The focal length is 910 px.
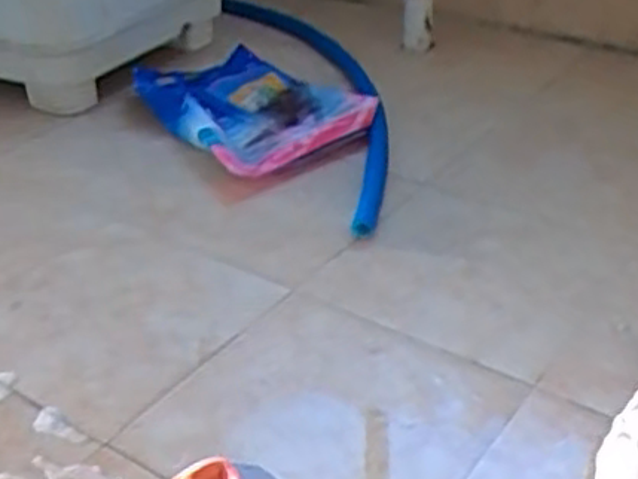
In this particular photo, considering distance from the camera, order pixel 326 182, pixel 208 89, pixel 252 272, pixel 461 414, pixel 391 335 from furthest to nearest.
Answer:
pixel 208 89 → pixel 326 182 → pixel 252 272 → pixel 391 335 → pixel 461 414

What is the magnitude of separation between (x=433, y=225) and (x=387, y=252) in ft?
0.328

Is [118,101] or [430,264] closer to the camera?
[430,264]

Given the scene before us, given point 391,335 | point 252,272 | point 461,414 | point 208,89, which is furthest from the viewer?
point 208,89

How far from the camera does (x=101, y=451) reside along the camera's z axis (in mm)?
858

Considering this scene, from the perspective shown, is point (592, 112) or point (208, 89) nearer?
point (592, 112)

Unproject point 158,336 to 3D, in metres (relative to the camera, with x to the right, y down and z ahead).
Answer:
(-0.179, 0.108, 1.003)

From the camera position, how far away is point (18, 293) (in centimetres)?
108.4

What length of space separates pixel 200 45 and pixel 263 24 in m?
0.255

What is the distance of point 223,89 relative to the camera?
5.446ft

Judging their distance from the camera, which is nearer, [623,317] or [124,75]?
[623,317]

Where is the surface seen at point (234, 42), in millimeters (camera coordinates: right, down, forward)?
(-157, -364, 1674)

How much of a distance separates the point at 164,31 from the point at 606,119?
818 millimetres

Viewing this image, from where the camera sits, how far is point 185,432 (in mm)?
877

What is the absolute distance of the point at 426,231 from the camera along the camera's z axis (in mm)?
1173

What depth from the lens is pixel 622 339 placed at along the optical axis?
988mm

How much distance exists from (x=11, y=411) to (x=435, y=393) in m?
0.433

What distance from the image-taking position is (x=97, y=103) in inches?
62.45

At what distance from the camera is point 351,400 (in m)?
0.926

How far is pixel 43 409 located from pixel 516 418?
472mm

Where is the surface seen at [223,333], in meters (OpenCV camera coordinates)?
(-0.107, 0.106, 1.012)

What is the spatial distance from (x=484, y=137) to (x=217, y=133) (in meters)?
0.425

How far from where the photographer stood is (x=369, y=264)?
3.656 ft
